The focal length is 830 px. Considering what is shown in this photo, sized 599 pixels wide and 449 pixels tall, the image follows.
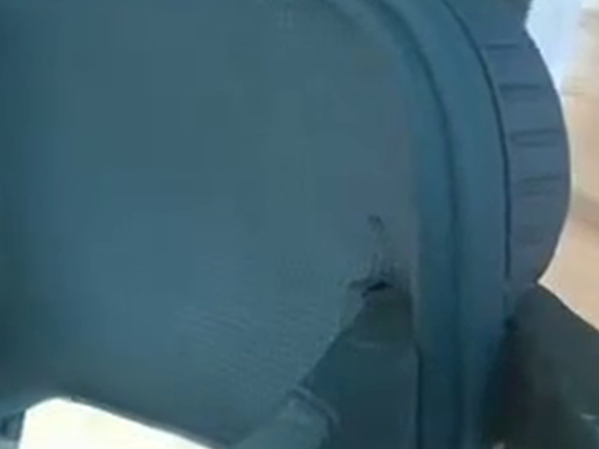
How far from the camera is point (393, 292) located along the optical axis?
3.75 inches

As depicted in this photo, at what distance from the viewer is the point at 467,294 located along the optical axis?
0.10 meters

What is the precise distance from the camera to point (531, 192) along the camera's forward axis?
103mm

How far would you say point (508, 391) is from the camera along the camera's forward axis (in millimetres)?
95

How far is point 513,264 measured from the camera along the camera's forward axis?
0.10 m

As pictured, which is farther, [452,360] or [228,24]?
[228,24]

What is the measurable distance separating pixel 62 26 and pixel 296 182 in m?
0.06

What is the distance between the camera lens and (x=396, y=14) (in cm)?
10.6

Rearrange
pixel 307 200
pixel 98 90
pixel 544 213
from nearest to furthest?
pixel 544 213, pixel 307 200, pixel 98 90

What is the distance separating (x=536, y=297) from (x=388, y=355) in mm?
26

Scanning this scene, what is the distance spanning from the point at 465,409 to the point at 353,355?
2.4cm

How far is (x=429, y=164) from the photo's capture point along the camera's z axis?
0.10 m

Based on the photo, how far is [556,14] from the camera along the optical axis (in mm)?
297

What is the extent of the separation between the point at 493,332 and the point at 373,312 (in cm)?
1.7

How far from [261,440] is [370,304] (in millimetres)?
29

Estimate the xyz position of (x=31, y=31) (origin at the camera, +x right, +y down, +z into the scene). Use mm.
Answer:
(-51, -37, 164)

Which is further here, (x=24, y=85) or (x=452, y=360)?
(x=24, y=85)

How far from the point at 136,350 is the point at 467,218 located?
0.10 metres

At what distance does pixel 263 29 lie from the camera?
132mm

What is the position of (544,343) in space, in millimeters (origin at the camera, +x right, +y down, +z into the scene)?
(25, 12, 84)

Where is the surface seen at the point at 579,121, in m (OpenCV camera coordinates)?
(0.100, -0.037, 0.286)

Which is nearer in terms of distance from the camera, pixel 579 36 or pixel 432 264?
pixel 432 264

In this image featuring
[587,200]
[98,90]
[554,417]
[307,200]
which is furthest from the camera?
[587,200]
